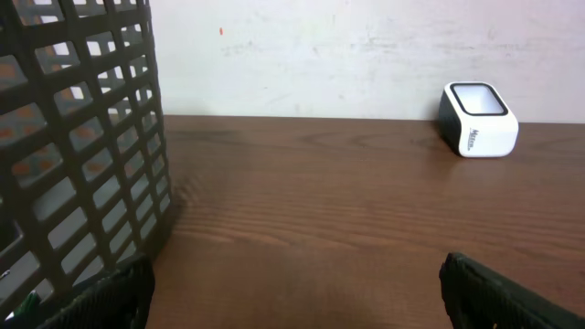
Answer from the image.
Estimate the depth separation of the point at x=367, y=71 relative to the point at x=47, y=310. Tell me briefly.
Roughly 0.488 m.
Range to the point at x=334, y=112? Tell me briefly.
Somewhere near 0.596 m.
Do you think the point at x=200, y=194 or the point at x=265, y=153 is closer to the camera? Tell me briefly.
The point at x=200, y=194 is the nearer one.
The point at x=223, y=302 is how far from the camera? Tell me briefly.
Looks like 0.262 m.
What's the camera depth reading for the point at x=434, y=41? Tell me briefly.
0.514 m.
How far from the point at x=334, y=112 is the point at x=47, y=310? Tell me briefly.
0.567 m
